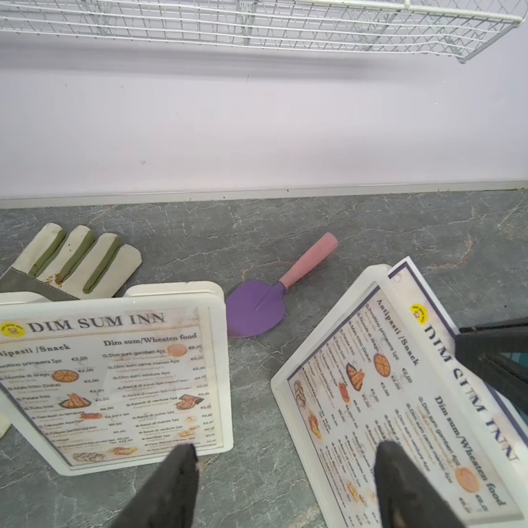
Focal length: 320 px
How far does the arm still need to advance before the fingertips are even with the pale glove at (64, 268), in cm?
32.8 centimetres.
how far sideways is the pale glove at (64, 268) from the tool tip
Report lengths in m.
0.287 metres to the left, roughly.
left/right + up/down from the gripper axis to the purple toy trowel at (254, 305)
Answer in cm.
The gripper should go 3.3 centimetres to the left and 13.8 centimetres down.
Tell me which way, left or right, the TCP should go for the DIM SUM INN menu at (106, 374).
Left, no doubt.
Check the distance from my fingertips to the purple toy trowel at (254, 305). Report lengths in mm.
Looks like 345 millimetres.
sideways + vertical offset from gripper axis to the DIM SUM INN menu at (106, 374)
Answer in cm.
The alignment correction needed for the DIM SUM INN menu at (106, 374) in the end effector's frame is 12.5 centimetres to the left and 7.3 centimetres down.
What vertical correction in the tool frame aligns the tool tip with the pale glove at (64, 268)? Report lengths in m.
The up/down move of the end effector in its own frame that lines it up with the pale glove at (64, 268) is 0.091 metres down.
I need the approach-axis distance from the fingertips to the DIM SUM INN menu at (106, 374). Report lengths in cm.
About 11.5 centimetres.
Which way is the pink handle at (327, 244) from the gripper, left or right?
I'd say right.
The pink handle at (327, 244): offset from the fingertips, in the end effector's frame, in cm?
In the end effector's own frame, reaching the pink handle at (327, 244) takes a move of 7.2 centimetres to the right, 8.1 centimetres down and 38.3 centimetres forward.
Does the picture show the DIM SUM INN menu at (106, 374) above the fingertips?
Yes.
